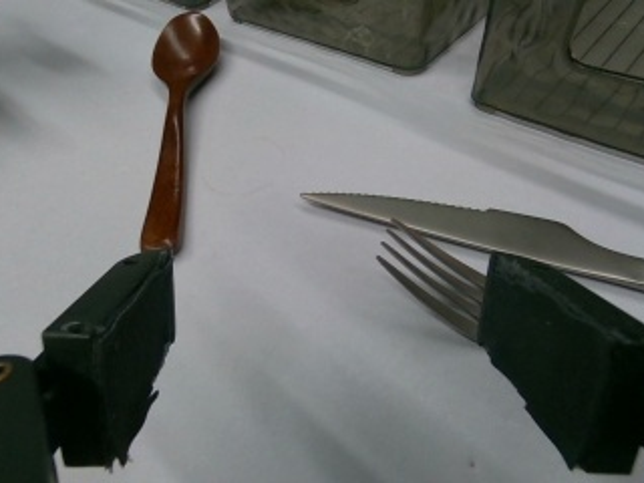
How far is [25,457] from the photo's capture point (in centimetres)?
4.4

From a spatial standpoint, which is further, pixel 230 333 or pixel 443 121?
pixel 443 121

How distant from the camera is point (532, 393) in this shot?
8.3 centimetres

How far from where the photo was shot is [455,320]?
0.144 m

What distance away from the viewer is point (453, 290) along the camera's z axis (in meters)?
0.151

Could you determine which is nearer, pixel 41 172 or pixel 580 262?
pixel 580 262

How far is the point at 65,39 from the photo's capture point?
30.8 cm

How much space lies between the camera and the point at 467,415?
0.413 ft

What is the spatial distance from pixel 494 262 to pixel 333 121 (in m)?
0.140

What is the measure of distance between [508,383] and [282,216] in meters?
0.099

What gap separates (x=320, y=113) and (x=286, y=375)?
0.135 metres

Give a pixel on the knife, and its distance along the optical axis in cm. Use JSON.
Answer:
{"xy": [502, 232], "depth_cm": 16.2}

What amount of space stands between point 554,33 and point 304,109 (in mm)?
109

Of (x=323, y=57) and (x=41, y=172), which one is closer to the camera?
(x=41, y=172)

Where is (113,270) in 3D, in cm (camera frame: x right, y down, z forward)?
(-3.9, 0.6, 7.9)

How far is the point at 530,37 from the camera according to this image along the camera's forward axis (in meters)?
0.176

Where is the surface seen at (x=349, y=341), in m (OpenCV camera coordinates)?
(0.008, 0.032, 0.142)

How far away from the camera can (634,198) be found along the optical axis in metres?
0.169
